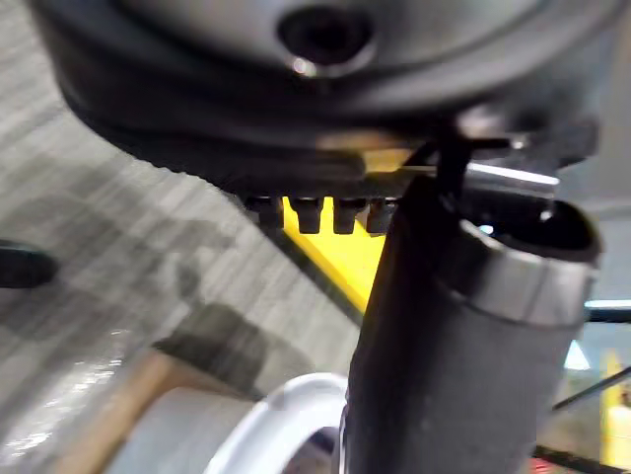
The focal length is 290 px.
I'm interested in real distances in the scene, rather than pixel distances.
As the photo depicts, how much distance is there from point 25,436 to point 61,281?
256 millimetres

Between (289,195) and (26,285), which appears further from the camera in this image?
(26,285)

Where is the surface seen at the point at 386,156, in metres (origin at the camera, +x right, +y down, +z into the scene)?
(0.011, -0.019, 0.057)

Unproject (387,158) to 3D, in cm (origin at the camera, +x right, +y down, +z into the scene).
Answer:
(1.1, -1.9, 5.8)

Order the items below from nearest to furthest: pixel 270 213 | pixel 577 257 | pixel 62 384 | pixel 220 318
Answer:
pixel 577 257 < pixel 270 213 < pixel 62 384 < pixel 220 318

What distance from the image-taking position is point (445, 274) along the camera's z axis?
0.044 metres

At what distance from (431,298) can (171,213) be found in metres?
0.731

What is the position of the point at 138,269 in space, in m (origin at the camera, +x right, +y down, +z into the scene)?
(-0.397, 0.026, 0.615)

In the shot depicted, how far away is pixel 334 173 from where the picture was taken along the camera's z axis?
68 millimetres

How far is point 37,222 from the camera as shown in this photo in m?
0.530

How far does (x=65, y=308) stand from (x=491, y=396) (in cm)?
70.2

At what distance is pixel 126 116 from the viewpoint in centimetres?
5.0

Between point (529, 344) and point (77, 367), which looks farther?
point (77, 367)

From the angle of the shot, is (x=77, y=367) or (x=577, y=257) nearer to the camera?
(x=577, y=257)

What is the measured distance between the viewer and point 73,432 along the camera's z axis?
19.35 inches

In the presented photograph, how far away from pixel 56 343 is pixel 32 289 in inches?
4.04

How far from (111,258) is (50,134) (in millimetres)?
262

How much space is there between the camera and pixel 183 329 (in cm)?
65.4

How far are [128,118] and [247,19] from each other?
0.028 metres

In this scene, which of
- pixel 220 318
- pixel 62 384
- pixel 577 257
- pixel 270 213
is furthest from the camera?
pixel 220 318

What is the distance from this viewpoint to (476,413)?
48 mm

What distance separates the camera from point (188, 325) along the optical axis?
2.171 feet

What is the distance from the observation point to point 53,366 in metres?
0.505
